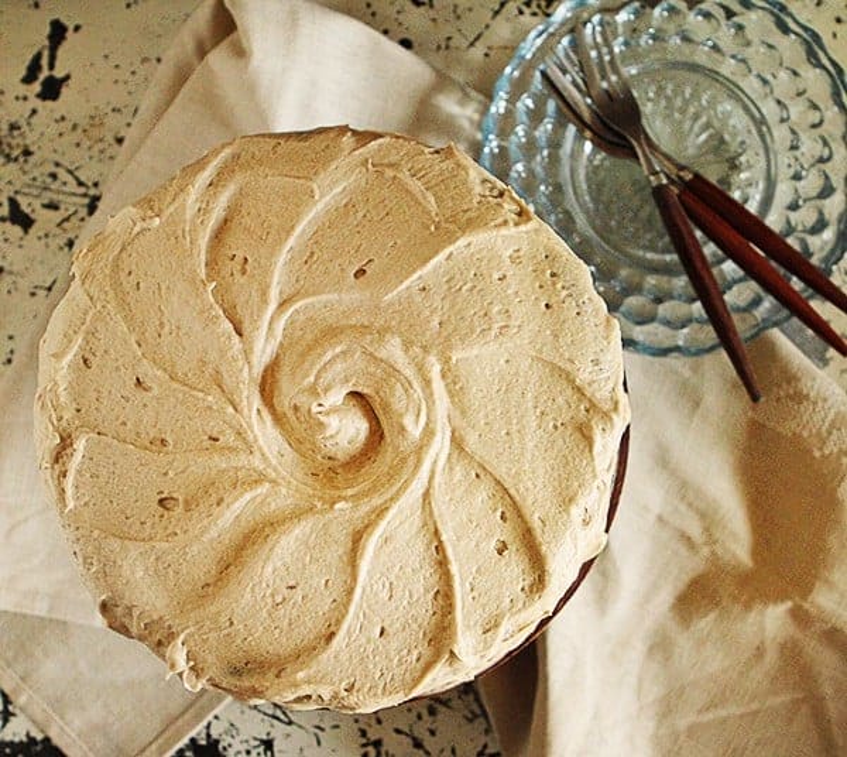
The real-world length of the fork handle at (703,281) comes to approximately ten centimetres.
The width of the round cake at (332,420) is twenty-three centimetres.
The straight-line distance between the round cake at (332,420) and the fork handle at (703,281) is nineteen centimetres.
